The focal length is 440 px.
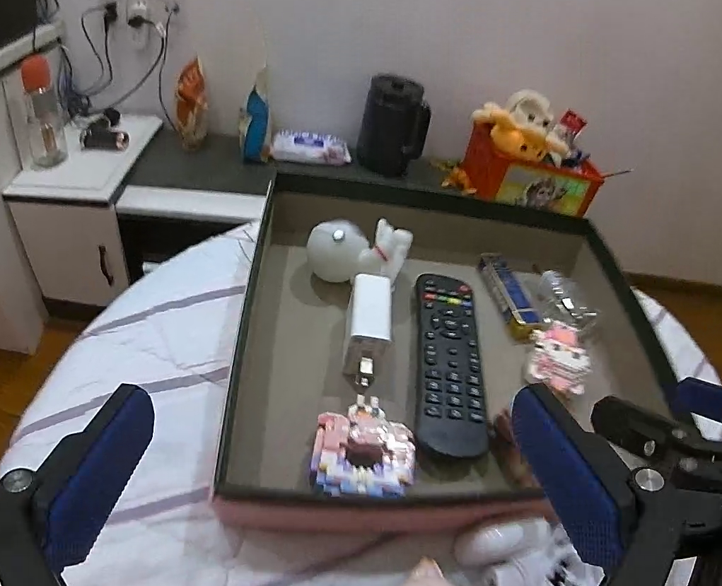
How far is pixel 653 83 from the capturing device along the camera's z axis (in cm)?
101.0

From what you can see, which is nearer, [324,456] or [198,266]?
[324,456]

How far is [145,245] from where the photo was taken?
0.892 meters

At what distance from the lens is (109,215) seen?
2.608ft

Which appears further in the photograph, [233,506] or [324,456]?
[324,456]

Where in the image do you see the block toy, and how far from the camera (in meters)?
(365, 452), 0.208 meters

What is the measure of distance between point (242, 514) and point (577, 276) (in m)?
0.337

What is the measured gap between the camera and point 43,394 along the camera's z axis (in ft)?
0.690

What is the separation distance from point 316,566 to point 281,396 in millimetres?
101

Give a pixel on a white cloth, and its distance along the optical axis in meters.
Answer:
(142, 363), 0.240 meters

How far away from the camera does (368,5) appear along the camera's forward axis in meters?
0.875

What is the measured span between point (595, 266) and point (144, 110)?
44.71 inches

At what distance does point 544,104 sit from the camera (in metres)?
0.863

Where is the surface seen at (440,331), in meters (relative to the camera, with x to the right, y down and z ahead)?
(0.052, 0.025, 0.285)

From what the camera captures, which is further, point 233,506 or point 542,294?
point 542,294

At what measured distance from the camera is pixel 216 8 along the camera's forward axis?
841mm

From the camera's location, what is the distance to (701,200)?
133.7 cm

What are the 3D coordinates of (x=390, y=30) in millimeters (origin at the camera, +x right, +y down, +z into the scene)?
(83, -635, 924)

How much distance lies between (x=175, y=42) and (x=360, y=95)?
19.68 inches

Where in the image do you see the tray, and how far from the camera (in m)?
(241, 349), 0.210 m
